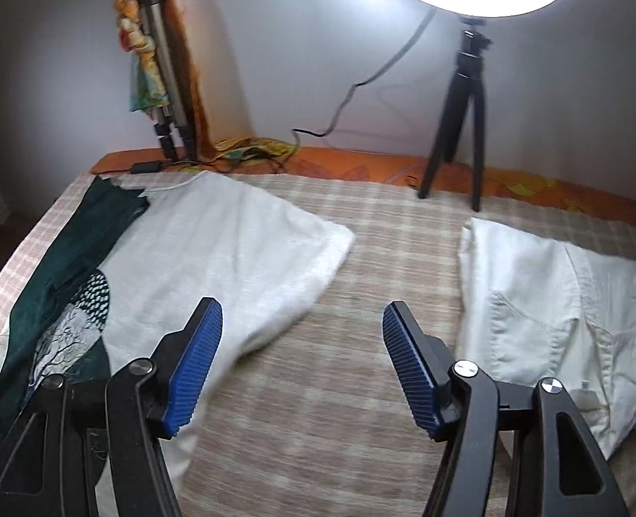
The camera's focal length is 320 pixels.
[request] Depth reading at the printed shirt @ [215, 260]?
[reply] roughly 0.316 m
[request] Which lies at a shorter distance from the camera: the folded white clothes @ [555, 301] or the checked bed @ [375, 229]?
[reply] the folded white clothes
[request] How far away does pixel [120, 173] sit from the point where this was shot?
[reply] roughly 0.486 m
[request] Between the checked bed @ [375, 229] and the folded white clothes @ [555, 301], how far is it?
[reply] roughly 0.196 m
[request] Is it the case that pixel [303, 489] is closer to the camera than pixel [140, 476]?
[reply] no
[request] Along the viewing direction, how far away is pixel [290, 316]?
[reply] roughly 0.267 m
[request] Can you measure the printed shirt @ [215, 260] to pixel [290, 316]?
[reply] roughly 0.107 m
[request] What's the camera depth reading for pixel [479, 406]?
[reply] roughly 0.062 m
